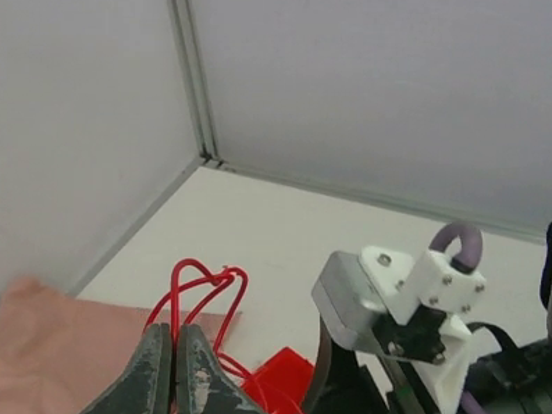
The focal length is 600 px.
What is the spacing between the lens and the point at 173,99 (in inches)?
40.60

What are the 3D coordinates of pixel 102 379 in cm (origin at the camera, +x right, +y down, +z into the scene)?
(-21.8, 21.7, 71.8)

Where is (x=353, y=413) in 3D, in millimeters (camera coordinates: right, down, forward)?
(42, 114, 333)

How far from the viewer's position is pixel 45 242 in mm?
822

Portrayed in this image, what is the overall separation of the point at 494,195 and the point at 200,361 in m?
0.898

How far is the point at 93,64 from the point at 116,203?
223 mm

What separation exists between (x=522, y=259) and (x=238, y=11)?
0.539m

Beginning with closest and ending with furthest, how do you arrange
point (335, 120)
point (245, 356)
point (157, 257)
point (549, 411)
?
1. point (549, 411)
2. point (245, 356)
3. point (157, 257)
4. point (335, 120)

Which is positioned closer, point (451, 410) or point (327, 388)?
point (451, 410)

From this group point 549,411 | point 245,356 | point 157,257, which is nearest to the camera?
point 549,411

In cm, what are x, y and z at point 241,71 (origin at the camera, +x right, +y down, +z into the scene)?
(-6.1, -22.1, 101.2)

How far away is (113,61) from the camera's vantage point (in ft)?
2.882

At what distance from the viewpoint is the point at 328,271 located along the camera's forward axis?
0.886 ft

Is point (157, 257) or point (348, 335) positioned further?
point (157, 257)

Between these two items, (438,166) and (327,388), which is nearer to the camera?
(327,388)

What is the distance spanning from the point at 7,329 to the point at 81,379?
130 millimetres

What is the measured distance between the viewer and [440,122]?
2.992 ft

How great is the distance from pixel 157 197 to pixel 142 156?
83mm

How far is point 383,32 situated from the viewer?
86.8 centimetres

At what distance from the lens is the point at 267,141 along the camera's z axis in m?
1.076

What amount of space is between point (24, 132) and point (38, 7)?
0.156 m

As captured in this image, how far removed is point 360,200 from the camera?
100.6 cm

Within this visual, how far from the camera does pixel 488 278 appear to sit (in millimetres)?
822
